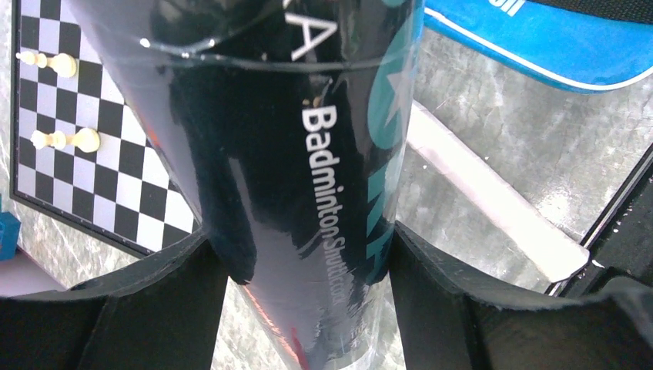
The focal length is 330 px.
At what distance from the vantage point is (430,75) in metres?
0.25

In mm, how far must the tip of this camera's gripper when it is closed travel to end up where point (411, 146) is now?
124

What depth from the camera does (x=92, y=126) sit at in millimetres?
361

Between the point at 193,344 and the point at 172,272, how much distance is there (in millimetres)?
31

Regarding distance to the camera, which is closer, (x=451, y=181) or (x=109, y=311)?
(x=109, y=311)

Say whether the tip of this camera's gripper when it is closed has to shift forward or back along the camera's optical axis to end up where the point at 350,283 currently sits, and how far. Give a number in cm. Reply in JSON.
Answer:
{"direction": "back", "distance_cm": 3.7}

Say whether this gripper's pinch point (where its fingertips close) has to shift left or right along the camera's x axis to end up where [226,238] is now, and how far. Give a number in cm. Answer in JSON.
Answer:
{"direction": "left", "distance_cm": 2.2}

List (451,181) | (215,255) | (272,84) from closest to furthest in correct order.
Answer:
(272,84), (215,255), (451,181)

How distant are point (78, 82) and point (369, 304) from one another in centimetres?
40.3

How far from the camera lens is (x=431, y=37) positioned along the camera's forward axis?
0.809 ft

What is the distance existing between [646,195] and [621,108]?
0.06m

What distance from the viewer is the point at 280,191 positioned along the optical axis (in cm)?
7.8

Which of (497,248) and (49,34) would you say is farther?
(49,34)

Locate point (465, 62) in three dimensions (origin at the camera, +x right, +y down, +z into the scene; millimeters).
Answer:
(102, -91, 241)

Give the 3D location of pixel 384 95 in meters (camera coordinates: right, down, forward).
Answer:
(0.013, -0.020, 0.071)

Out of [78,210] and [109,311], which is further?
[78,210]

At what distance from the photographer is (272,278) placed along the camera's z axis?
104mm

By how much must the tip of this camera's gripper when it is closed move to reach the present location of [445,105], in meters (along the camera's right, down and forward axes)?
(0.096, -0.078, 0.100)

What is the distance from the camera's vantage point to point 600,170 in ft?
0.72

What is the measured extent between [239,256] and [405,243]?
57 mm

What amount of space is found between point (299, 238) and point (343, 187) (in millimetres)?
20

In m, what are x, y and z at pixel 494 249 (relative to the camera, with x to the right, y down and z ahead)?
(0.127, 0.047, 0.248)

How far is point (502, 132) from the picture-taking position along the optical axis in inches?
9.36

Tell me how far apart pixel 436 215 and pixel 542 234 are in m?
0.07

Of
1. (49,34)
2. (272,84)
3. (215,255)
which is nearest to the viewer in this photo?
(272,84)

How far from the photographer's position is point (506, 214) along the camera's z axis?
0.22m

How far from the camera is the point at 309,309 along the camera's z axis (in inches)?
4.57
